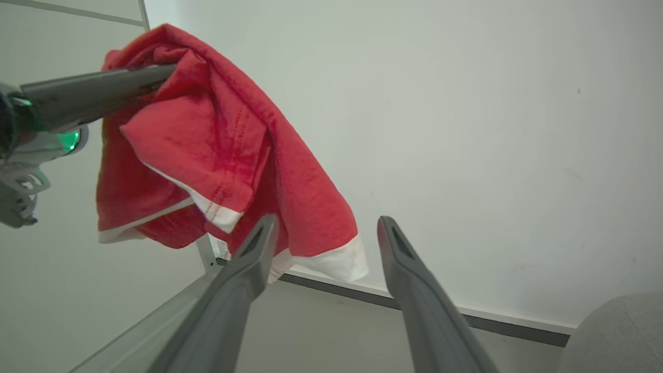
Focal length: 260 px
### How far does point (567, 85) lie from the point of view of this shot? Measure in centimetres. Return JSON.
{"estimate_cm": 43.4}

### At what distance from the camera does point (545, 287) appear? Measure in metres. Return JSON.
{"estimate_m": 0.580}

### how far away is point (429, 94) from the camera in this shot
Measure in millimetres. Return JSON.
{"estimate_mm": 543}

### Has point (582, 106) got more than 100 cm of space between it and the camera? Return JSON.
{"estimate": false}

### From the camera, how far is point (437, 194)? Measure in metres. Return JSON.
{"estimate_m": 0.617}

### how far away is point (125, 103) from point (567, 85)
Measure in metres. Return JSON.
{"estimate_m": 0.639}

